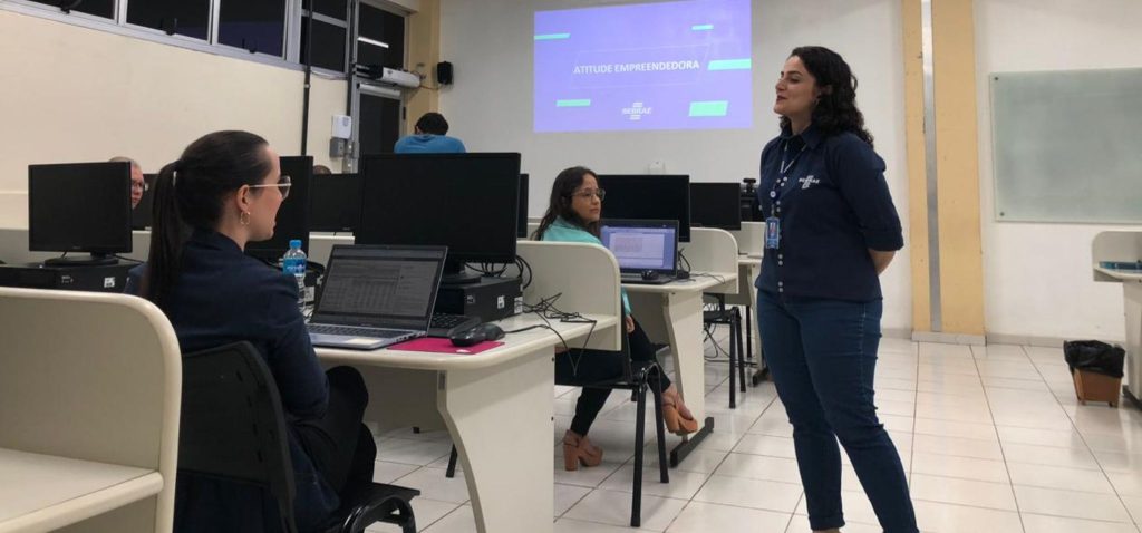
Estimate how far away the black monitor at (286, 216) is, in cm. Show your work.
Edge pixels: (311, 156), (270, 264)
Real size ≈ 37.0 cm
Size in pixels = √((311 - 270)² + (264 - 156)²) = 116 px
Focal length ≈ 740 px
Distance from the camera = focal length · real size / size in pixels = 740 · 37.0 / 116 = 236.0 cm
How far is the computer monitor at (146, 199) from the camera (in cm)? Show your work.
Edge pixels: (147, 173), (140, 230)
Real size ≈ 28.4 cm
Size in pixels = √((147 - 140)² + (230 - 173)²) = 57 px
Distance from the camera = focal length · real size / size in pixels = 740 · 28.4 / 57 = 368.7 cm
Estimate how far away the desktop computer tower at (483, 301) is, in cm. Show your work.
Edge pixels: (436, 298), (521, 296)
Real size ≈ 23.8 cm
Size in pixels = √((521 - 436)² + (298 - 296)²) = 85 px
Distance from the camera = focal length · real size / size in pixels = 740 · 23.8 / 85 = 207.2 cm
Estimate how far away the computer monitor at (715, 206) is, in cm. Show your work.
Edge pixels: (690, 206), (741, 206)
Real size ≈ 30.0 cm
Size in pixels = 741 - 690 = 51 px
Distance from the camera = focal length · real size / size in pixels = 740 · 30.0 / 51 = 435.3 cm
